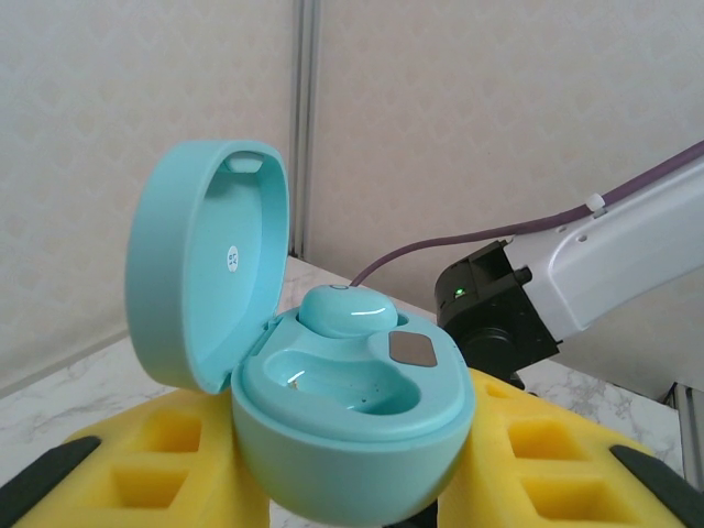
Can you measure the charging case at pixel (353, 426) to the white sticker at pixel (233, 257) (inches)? 1.9in
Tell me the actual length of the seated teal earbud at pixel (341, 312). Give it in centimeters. 2.1cm
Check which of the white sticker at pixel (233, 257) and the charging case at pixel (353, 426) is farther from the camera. the white sticker
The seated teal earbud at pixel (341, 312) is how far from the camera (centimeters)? 8.6cm
